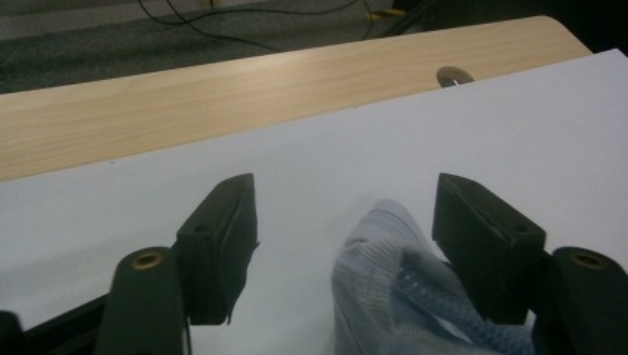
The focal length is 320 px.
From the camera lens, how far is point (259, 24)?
1234 mm

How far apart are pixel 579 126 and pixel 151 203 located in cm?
41.1

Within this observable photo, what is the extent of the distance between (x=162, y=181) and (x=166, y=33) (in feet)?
3.693

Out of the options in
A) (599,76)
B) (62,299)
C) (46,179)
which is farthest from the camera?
(599,76)

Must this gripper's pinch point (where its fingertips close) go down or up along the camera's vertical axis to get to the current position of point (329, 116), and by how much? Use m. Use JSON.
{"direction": "up", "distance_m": 0.061}

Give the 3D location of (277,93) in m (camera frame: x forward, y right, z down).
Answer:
(0.307, -0.035, -0.080)

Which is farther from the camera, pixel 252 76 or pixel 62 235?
pixel 252 76

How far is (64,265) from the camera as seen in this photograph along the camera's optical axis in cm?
19.2

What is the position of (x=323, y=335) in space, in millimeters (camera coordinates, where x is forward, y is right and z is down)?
(200, 6, 98)

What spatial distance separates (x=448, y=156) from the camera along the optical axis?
0.283 m

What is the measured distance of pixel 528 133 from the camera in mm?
314

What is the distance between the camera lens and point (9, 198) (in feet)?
0.664

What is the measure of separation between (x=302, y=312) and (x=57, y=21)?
1358 millimetres

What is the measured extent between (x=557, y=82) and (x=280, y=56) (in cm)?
31.1

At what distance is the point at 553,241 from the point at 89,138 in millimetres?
385

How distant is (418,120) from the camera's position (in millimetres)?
295

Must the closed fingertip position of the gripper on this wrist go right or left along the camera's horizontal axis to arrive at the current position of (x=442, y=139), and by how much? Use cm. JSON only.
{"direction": "right", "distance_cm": 10.6}

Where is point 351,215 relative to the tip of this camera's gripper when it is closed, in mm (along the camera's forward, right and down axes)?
(127, 18, 21)

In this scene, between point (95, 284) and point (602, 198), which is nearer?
point (95, 284)

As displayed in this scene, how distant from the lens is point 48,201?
20.6 cm

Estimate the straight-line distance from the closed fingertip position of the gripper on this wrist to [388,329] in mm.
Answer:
80

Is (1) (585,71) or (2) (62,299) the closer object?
(2) (62,299)

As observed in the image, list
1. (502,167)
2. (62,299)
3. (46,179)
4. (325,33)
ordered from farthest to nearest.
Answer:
(325,33) > (502,167) > (46,179) > (62,299)

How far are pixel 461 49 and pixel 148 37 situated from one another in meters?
1.100

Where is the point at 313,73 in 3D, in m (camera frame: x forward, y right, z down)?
(0.326, -0.001, -0.106)

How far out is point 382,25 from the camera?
1.358 metres

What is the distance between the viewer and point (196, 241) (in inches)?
2.85
